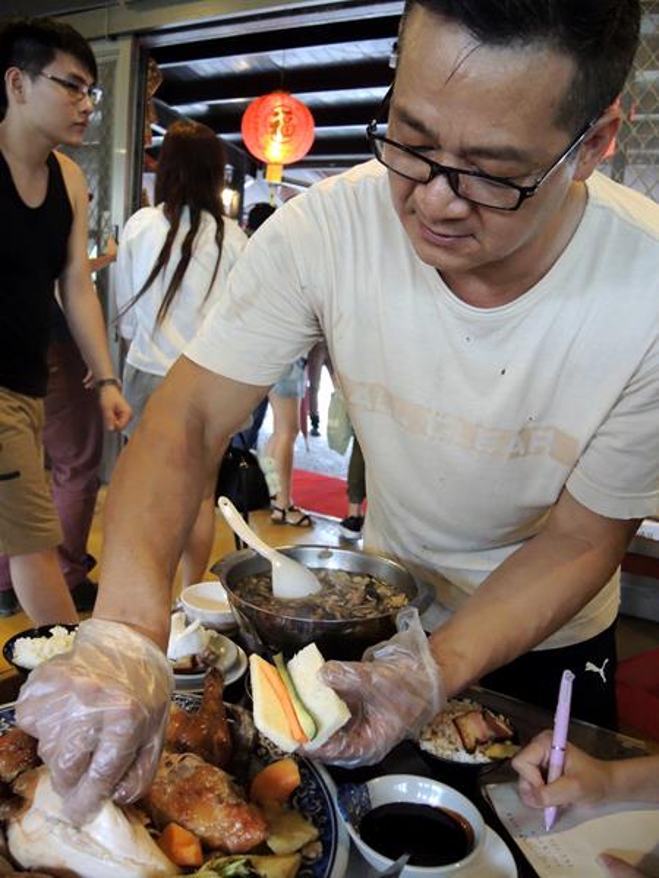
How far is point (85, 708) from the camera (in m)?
0.485
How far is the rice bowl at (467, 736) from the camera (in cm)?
70.2
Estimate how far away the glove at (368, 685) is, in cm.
66.0
